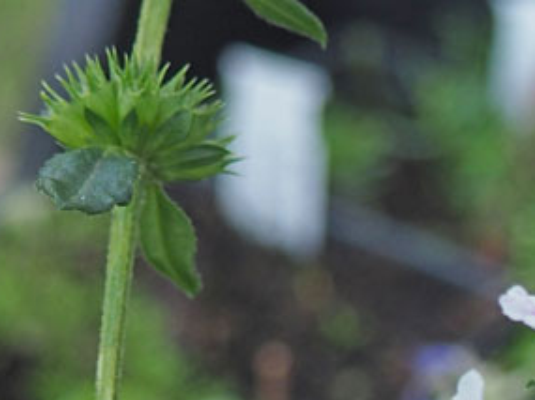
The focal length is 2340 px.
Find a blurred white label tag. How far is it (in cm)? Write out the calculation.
Pixel: (275, 149)
Edge pixels: (265, 51), (288, 252)
Apparent size = √((288 - 265)² + (252 - 51)²) = 202 px
True size ≈ 6.3 cm
Depth = focal length · true size / apparent size = 2340 · 6.3 / 202 = 73.0 cm
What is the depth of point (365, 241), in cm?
79.1
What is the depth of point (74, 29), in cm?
74.9
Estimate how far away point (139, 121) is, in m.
0.235
